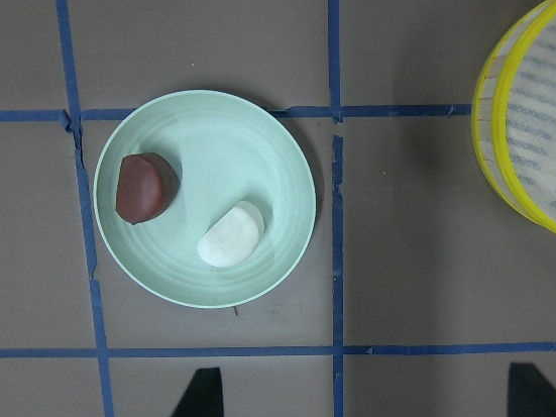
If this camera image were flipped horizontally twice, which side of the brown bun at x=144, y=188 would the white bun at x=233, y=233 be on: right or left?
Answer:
right
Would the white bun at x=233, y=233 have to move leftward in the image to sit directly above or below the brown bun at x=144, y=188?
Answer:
yes
